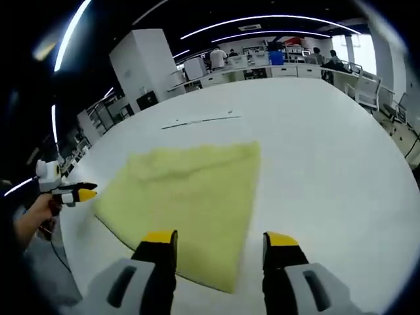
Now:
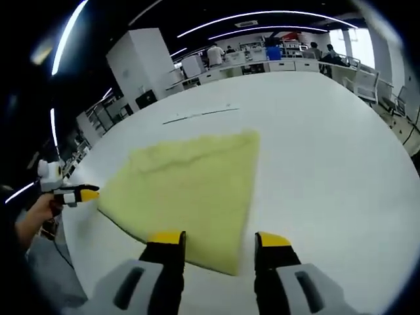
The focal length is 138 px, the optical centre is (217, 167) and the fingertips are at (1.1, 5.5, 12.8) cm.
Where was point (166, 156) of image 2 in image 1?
[165, 164]
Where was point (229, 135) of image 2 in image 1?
[229, 145]
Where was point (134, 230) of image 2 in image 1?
[130, 240]
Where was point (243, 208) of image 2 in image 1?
[244, 222]
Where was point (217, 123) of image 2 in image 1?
[218, 132]
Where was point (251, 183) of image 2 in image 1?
[252, 198]
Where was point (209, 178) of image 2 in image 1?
[208, 192]
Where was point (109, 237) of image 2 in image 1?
[106, 243]
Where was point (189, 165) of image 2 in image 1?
[188, 177]
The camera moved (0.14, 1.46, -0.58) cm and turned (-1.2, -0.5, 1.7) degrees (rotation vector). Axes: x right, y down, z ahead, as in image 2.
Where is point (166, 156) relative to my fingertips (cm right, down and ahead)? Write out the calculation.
In image 1: (165, 164)
Lens distortion: small
Without the rotation = (165, 164) rotated by (1.2, 0.5, -1.7) degrees = (166, 163)
Parallax in y = 163 - 156 = 7 px, too small to triangulate
Depth by eye: about 27.7 cm
Right of the camera: about -10.7 cm
Down from the camera: about -2.4 cm
From the fingertips = (right, down, depth) - fingertips = (-10.7, -2.4, 27.7) - (1.1, 5.5, 12.8) = (-11.8, -7.9, 14.9) cm
Between the fingers? no
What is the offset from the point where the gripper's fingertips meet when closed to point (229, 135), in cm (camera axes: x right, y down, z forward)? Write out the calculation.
In image 1: (229, 145)
Lens distortion: small
Without the rotation = (229, 145) rotated by (1.2, 0.5, -1.7) degrees = (230, 142)
Parallax in y = 142 - 135 = 7 px, too small to triangulate
Depth by eye: about 26.2 cm
Right of the camera: about 2.4 cm
Down from the camera: about -6.3 cm
From the fingertips = (right, down, depth) - fingertips = (2.4, -6.3, 26.2) - (1.1, 5.5, 12.8) = (1.3, -11.8, 13.4) cm
Between the fingers? no
